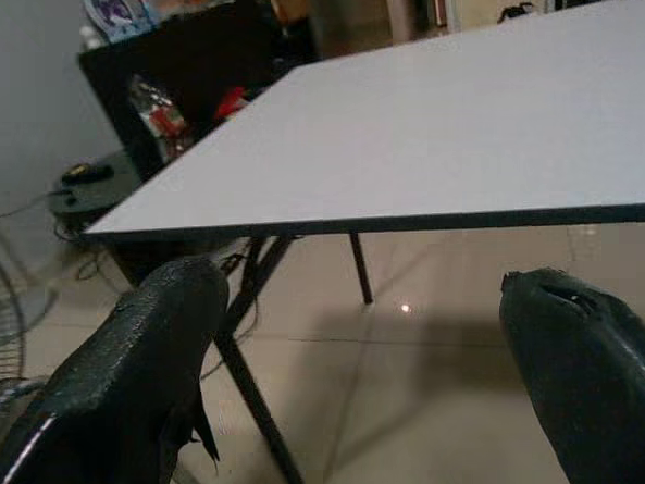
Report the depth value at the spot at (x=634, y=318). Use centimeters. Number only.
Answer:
7.1
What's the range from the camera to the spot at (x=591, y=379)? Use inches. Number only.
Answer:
2.8
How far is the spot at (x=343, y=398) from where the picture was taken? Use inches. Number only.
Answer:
39.8
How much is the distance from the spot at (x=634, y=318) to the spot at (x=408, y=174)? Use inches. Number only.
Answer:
14.8
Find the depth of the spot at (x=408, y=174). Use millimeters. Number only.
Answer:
436
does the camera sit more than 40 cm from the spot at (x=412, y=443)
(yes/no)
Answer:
yes
